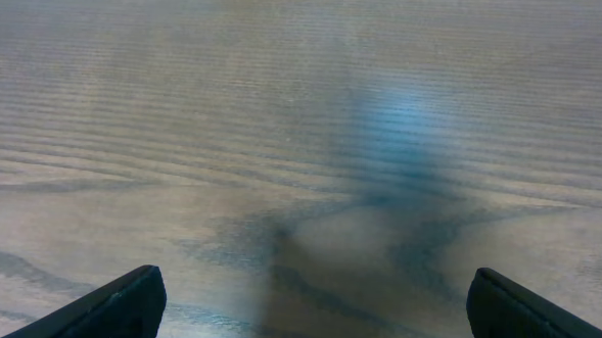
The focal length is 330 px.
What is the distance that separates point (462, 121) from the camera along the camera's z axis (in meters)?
0.213

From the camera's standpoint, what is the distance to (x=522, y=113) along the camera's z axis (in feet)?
0.694

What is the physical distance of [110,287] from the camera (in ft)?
0.258

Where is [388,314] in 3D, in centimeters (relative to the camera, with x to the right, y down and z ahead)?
(4.5, 7.5, 17.0)

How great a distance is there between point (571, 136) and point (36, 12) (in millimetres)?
426

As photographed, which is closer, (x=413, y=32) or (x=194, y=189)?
(x=194, y=189)

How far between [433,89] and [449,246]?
0.108m

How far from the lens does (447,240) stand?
0.599 feet

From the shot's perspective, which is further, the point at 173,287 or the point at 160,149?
the point at 160,149

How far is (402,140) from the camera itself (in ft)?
0.691

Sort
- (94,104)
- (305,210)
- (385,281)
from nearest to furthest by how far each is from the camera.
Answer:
1. (385,281)
2. (305,210)
3. (94,104)

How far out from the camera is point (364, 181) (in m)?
0.201

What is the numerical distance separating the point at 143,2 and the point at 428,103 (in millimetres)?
251

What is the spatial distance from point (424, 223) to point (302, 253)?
7.2 cm

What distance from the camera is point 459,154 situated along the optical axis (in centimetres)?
20.3

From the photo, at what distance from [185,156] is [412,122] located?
0.493 feet

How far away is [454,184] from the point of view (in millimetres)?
196

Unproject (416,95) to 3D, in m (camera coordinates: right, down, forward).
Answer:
(0.079, -0.050, 0.224)

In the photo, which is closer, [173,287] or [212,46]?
[173,287]

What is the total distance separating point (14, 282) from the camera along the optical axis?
194mm

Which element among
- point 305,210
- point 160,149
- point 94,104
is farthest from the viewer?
point 94,104

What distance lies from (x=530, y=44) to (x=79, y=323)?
0.297 m

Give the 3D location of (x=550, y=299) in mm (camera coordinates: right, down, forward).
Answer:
(129, 68, 165)
